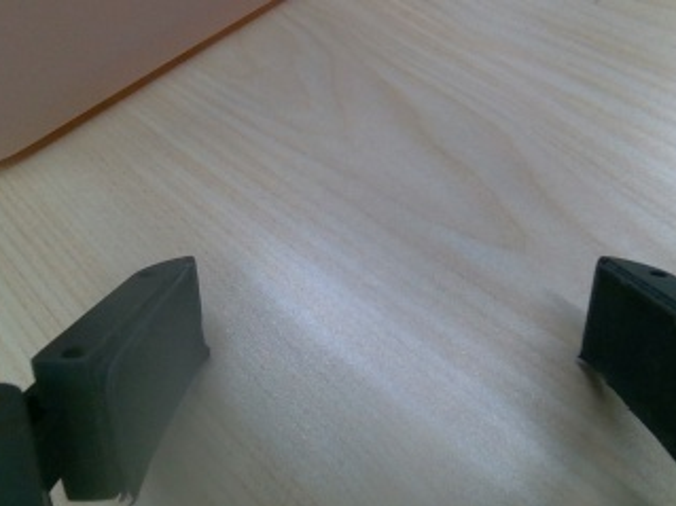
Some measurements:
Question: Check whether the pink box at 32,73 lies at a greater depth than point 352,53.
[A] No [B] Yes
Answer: [A]

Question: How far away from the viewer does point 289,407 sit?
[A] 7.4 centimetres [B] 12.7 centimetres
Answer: [B]

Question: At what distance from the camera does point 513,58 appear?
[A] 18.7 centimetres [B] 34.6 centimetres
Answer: [A]

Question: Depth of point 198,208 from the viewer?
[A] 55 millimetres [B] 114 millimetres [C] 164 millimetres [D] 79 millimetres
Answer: [C]

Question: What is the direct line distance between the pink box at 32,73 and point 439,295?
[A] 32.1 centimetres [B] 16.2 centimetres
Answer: [B]

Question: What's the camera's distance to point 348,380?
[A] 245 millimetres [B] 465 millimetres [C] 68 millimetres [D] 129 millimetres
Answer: [D]

